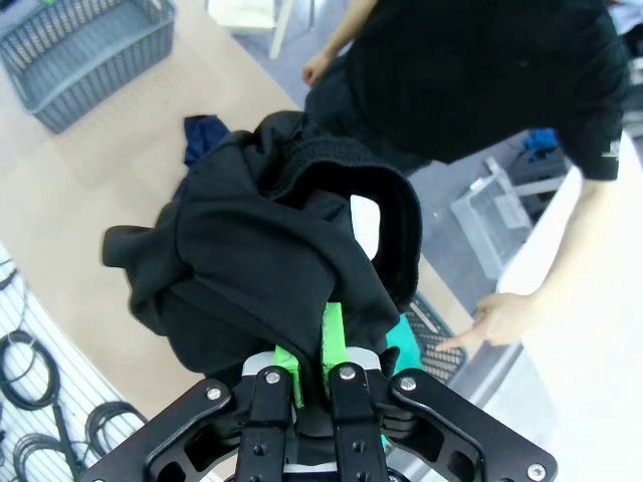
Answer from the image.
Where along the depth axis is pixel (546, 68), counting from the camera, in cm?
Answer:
41.0cm
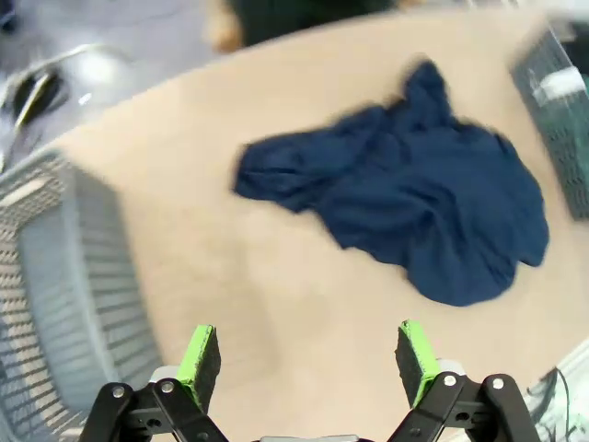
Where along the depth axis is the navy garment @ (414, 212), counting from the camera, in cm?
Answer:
31.4cm
